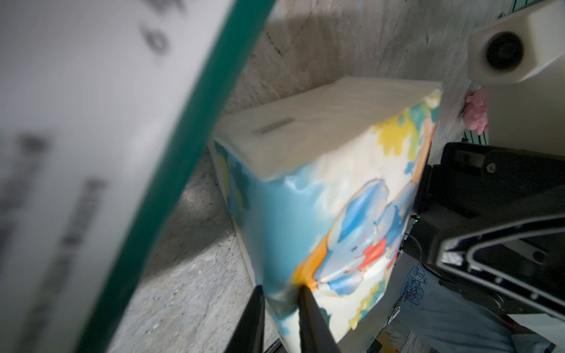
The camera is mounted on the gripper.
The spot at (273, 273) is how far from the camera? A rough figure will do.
8 centimeters

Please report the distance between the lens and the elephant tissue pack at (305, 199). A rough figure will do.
6 centimeters

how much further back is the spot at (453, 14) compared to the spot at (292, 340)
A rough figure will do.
10 centimeters

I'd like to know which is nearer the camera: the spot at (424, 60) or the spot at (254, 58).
the spot at (254, 58)

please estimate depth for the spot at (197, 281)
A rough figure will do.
11 centimeters

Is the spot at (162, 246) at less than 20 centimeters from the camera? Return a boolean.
true

